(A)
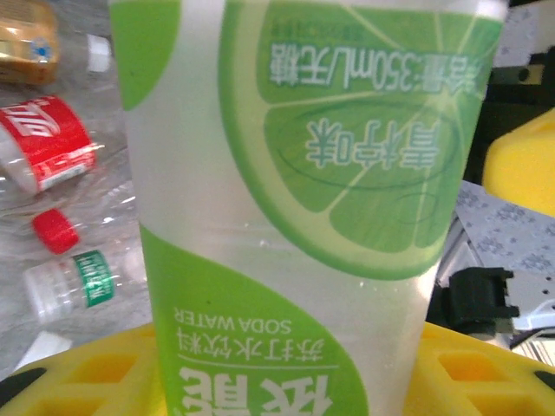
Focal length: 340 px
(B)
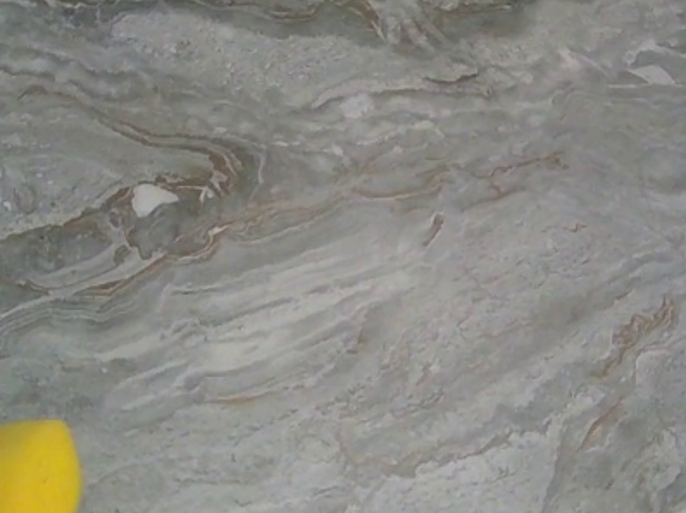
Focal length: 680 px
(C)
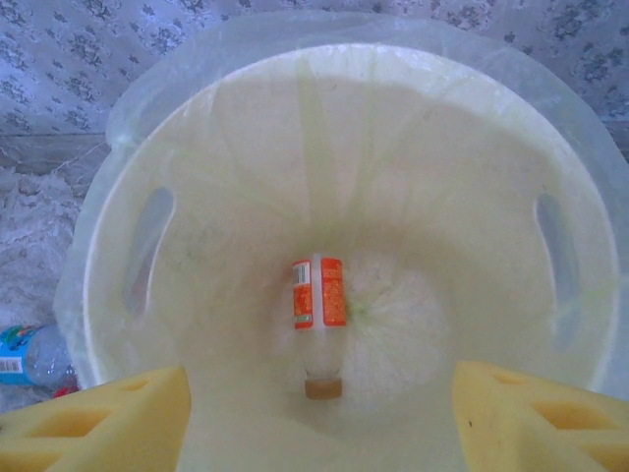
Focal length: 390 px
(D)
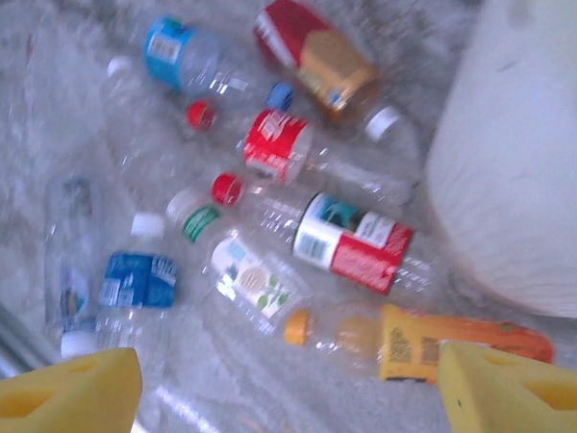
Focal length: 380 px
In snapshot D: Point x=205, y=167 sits 42 centimetres from the camera.
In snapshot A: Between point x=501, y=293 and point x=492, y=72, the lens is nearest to point x=492, y=72.
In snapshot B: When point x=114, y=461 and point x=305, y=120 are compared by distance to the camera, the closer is point x=114, y=461.
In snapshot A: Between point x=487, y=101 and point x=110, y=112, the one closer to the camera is point x=487, y=101.
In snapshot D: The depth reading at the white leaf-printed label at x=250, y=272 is 32 centimetres.
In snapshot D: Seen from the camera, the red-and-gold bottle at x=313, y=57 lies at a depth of 37 centimetres.
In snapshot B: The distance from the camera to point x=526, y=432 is 32 centimetres.
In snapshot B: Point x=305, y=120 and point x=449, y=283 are 13 centimetres apart.
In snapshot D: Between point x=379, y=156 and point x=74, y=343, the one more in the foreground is point x=74, y=343.
